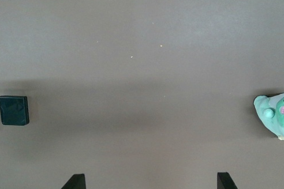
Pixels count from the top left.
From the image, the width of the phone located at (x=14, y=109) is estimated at 0.08 m.
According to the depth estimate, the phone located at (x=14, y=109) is 0.62 m from the camera.
